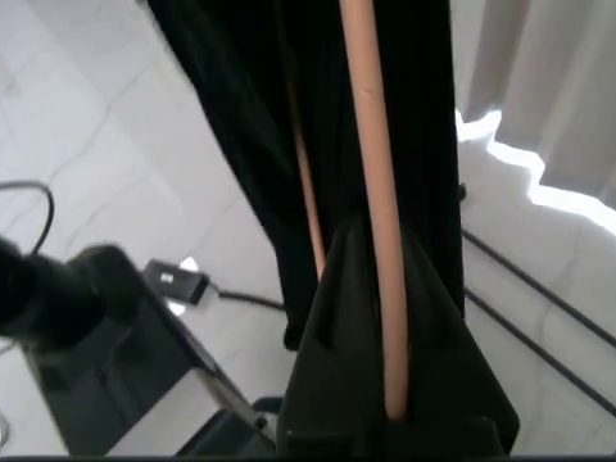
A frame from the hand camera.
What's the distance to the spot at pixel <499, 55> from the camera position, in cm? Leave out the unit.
111.3
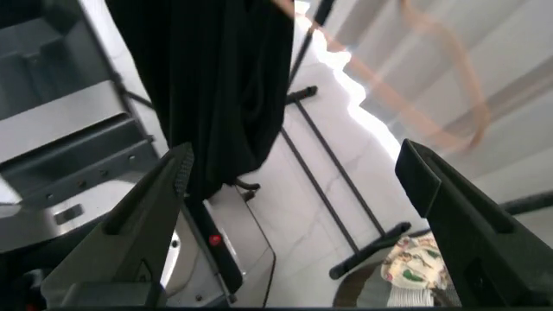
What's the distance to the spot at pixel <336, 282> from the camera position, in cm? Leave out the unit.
101.6
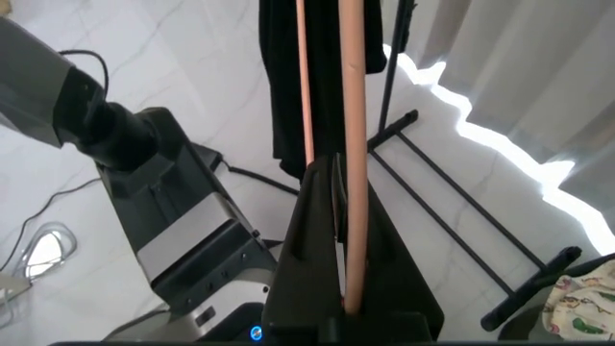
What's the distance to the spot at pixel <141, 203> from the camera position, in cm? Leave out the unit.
46.4
